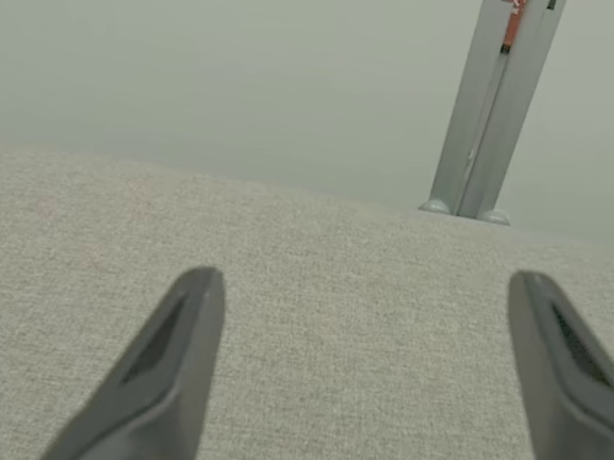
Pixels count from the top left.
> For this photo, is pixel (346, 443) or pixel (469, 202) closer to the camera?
pixel (346, 443)
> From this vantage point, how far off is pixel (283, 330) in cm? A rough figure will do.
31
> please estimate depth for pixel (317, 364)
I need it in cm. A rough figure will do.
30
